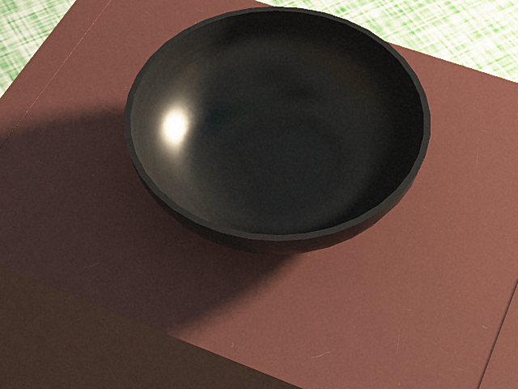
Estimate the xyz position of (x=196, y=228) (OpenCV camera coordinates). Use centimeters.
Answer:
(-2.7, 1.5, 48.6)

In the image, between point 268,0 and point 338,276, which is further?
point 268,0

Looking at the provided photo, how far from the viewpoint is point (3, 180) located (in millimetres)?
548

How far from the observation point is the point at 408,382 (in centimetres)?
48.4

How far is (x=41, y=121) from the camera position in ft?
1.87

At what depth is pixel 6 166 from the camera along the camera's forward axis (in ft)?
1.81

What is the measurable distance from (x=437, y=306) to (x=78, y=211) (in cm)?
17.1

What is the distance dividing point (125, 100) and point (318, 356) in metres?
0.17

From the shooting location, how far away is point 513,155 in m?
0.56

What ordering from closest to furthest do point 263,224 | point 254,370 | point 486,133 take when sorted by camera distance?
1. point 254,370
2. point 263,224
3. point 486,133

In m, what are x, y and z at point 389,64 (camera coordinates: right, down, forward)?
(0.062, -0.062, 0.542)

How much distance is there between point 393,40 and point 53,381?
2.302 feet

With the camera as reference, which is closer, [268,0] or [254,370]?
[254,370]

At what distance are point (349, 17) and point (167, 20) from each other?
63.3 centimetres

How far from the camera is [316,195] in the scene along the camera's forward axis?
21.14 inches

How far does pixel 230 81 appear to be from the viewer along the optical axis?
0.57 metres

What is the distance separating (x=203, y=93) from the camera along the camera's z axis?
561 millimetres
